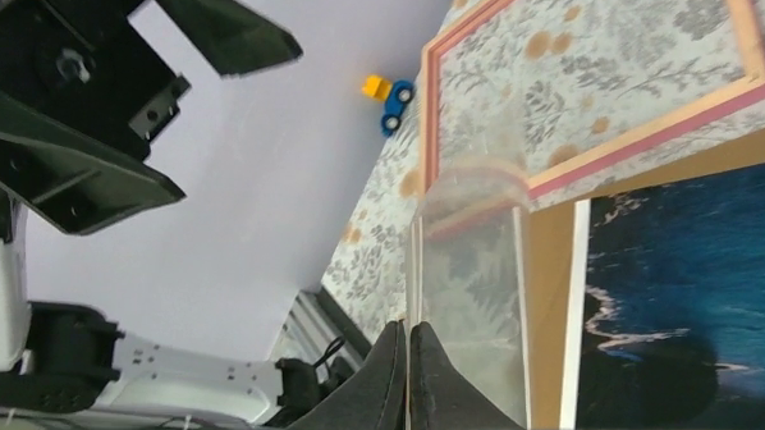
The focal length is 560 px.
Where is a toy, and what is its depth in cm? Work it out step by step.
Position in the image: (394, 92)
Edge pixels: (364, 93), (403, 111)
Size in pixels = sqrt((403 - 364)^2 + (111 - 93)^2) = 43 px
True size: about 7.0 cm
Distance from the camera = focal length * true size / size in pixels = 560 * 7.0 / 43 = 91.2 cm
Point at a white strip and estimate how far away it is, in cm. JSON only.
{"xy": [576, 306], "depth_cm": 54.7}
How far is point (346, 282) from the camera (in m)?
0.907
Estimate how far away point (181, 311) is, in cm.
92.4
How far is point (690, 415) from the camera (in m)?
0.437
